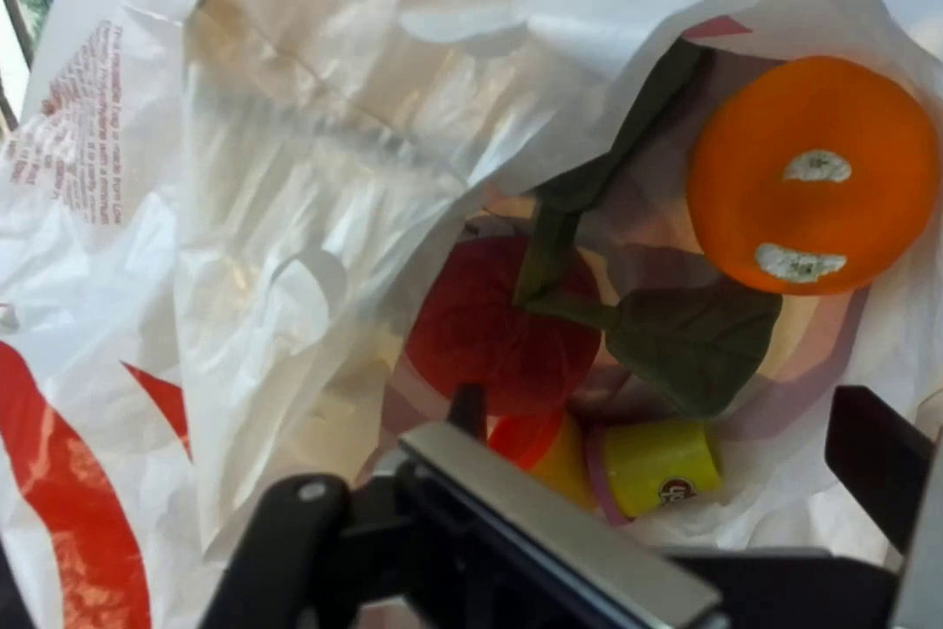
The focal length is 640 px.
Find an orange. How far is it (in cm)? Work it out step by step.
Location: (815, 175)
Edge pixels: (727, 100), (897, 258)
Size in pixels = sqrt((897 - 727)^2 + (258 - 100)^2) = 232 px
Real size: about 7.1 cm
Distance = focal length * real size / size in pixels = 640 * 7.1 / 232 = 19.6 cm
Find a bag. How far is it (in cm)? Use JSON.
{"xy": [83, 261], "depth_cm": 24.9}
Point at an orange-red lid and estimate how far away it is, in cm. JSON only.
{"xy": [536, 446], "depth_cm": 30.4}
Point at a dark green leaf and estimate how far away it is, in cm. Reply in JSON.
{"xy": [697, 342], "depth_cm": 25.5}
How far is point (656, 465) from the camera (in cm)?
30.4
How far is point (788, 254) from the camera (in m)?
0.198
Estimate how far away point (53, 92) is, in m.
0.251
